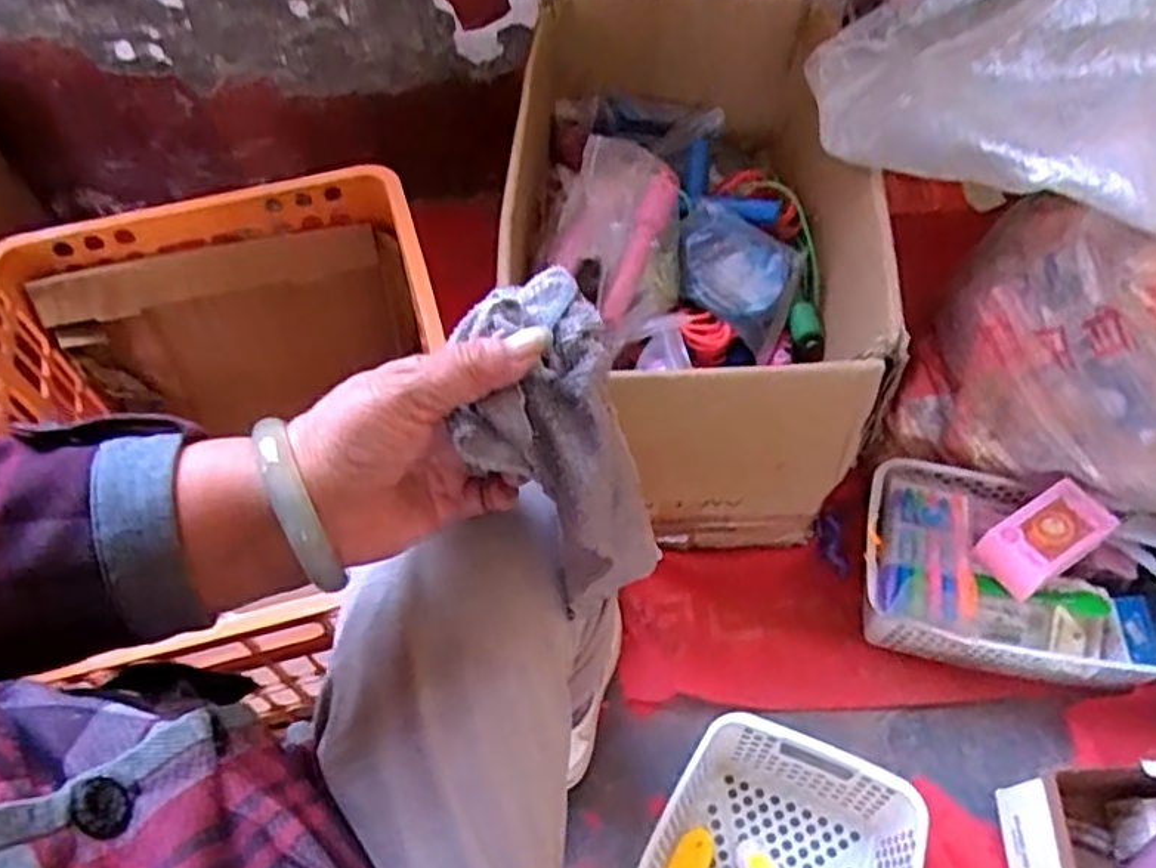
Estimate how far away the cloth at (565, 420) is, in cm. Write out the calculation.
Opposite edges: (503, 288), (583, 612)
Actual size ≈ 14.2 cm
Size in pixels = sqrt((583 - 503)^2 + (612 - 288)^2) = 334 px
Focal length ≈ 840 px
Distance = focal length * actual size / size in pixels = 840 * 14.2 / 334 = 35.7 cm
